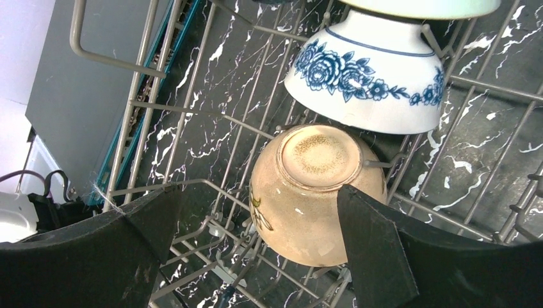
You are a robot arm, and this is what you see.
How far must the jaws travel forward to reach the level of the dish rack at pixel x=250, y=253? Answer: I'd say 5.8 centimeters.
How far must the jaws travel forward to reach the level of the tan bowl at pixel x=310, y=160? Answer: I'd say 4.0 centimeters.
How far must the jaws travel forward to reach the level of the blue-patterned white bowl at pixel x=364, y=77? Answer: I'd say 5.6 centimeters.
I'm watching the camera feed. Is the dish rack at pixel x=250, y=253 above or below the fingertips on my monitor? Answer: In the photo, the dish rack at pixel x=250, y=253 is below the fingertips.
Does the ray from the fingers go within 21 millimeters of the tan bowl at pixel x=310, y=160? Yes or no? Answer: No.
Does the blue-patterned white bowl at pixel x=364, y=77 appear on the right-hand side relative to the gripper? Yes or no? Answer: Yes.
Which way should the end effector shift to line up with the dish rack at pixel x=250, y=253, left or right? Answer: Looks like left.
